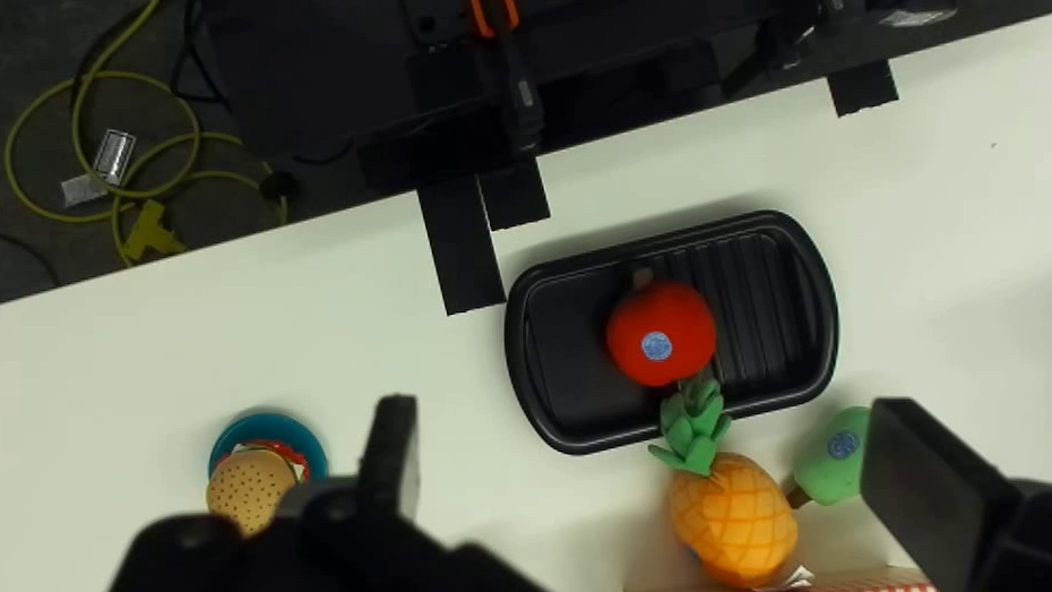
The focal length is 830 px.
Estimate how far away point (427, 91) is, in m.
0.582
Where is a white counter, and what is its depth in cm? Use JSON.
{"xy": [32, 350], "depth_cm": 68.4}
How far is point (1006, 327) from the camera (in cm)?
66.3
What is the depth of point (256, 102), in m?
0.590
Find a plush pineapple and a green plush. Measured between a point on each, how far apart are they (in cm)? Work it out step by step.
Plush pineapple: pixel (733, 521), depth ≈ 59.8 cm
Green plush: pixel (831, 458), depth ≈ 62.8 cm
Gap across the image ≈ 9.3 cm
Depth gap = 62.8 - 59.8 = 3.0 cm
Distance = √(gap across the image² + depth gap²) = √(9.3² + 3.0²) = 9.8 cm
